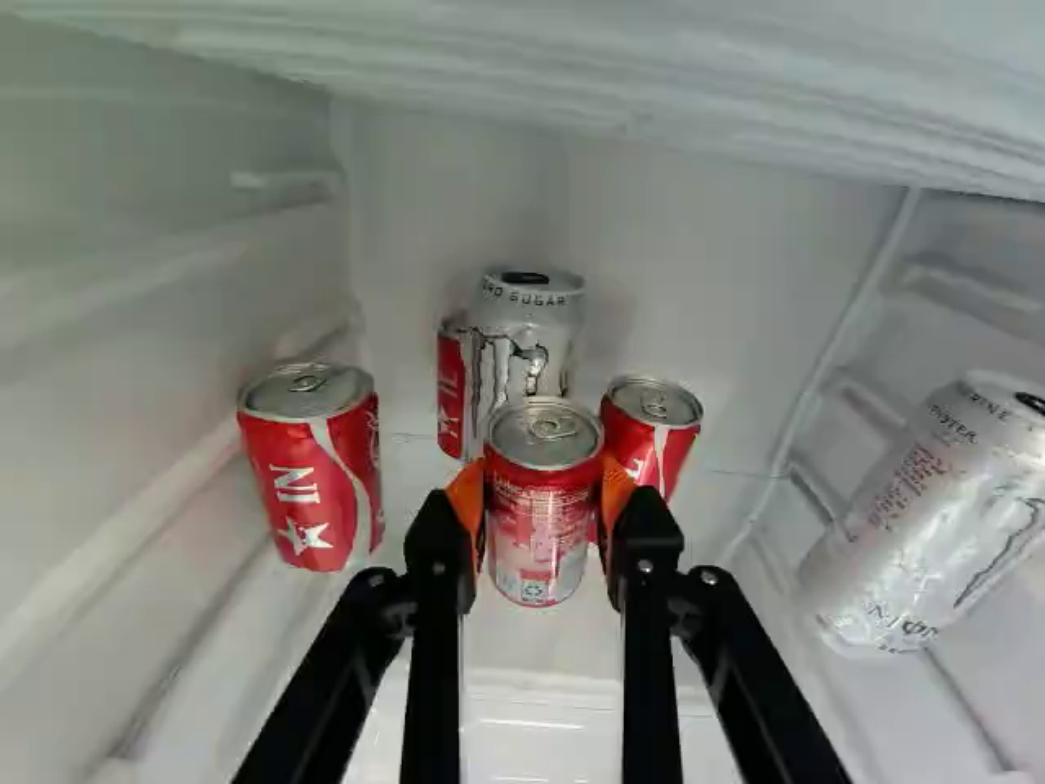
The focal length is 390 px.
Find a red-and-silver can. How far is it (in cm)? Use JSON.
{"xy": [306, 417], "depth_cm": 16.5}
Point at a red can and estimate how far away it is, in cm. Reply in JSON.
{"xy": [650, 417], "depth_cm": 20.7}
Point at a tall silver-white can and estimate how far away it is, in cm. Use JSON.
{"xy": [524, 317], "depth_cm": 19.0}
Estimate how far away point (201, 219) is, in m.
0.153
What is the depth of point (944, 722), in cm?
19.7
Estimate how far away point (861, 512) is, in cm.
19.7
